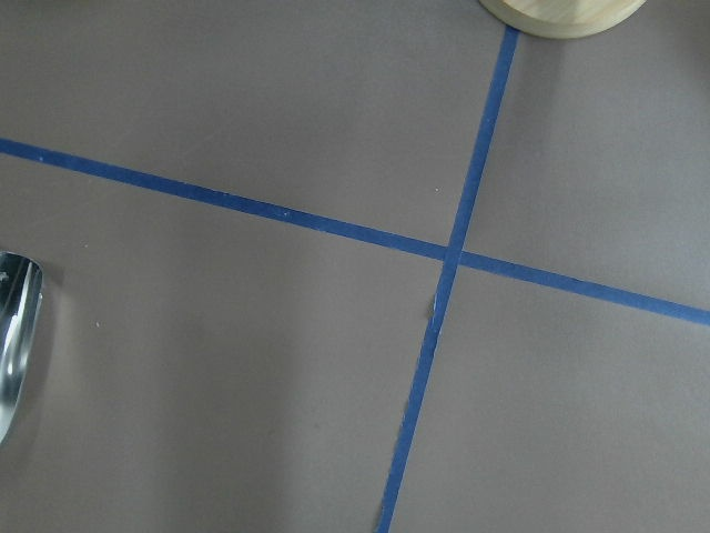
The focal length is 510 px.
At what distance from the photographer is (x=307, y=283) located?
35.3cm

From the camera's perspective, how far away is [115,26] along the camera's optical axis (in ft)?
1.121

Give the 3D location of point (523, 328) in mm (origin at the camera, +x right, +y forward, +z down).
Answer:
(116, 357, 44)

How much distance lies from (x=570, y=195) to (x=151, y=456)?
1.125 feet

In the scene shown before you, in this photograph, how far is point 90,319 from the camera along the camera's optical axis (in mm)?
353

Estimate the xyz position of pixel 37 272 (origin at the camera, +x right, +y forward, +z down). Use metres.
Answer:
(-0.216, 0.347, 0.005)

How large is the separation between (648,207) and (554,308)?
9.5 centimetres

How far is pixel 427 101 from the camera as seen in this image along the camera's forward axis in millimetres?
347

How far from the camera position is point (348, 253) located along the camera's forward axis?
1.155ft

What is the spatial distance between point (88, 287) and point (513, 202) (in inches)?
11.70

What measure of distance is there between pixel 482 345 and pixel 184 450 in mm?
220

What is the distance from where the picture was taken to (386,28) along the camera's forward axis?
0.344 m

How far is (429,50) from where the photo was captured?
345 mm

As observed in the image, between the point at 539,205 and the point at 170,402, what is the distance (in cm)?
28.9

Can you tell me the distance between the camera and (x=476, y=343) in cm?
35.7

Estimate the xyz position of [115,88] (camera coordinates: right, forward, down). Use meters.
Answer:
(-0.161, 0.344, -0.119)

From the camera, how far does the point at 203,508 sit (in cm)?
36.2

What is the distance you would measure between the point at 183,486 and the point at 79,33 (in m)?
0.318
